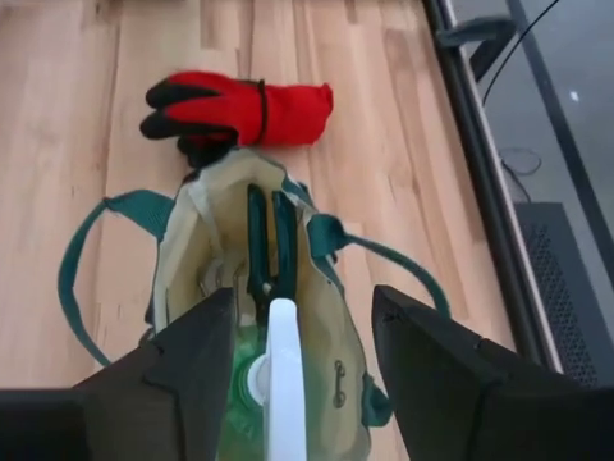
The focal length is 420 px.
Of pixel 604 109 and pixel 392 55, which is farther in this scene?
pixel 604 109

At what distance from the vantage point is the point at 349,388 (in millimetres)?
235

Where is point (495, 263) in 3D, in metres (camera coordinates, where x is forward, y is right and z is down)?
(0.444, 0.192, 0.034)

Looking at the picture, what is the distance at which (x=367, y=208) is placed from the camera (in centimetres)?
44.0

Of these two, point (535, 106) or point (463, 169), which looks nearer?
point (463, 169)

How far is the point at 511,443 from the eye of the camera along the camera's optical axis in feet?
0.19

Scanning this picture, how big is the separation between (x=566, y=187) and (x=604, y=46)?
32.34 inches

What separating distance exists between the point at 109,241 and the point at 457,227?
352mm

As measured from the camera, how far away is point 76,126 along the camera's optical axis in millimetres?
412

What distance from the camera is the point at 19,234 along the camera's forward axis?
0.36 m

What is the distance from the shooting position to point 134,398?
1.73 inches

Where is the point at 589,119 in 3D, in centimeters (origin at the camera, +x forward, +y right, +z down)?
(177.8, 113.3, -44.7)

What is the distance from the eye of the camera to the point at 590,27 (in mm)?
1998

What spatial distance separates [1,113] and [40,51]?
0.09 meters

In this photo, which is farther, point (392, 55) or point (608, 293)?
point (608, 293)

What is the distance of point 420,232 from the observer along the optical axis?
0.44 m

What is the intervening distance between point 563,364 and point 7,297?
67.9 centimetres
